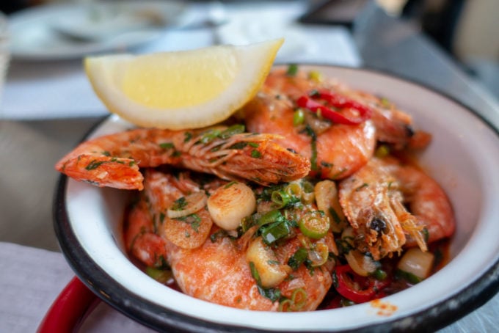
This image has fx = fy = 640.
the red chili pepper at pixel x=336, y=104 - width ... 0.4in
the red chili pepper at pixel x=336, y=104 longest dimension ... 1.2in
the lemon wedge at pixel x=181, y=83_width ... 1.2in
the sliced garlic at pixel x=266, y=263 measured length ... 0.7in
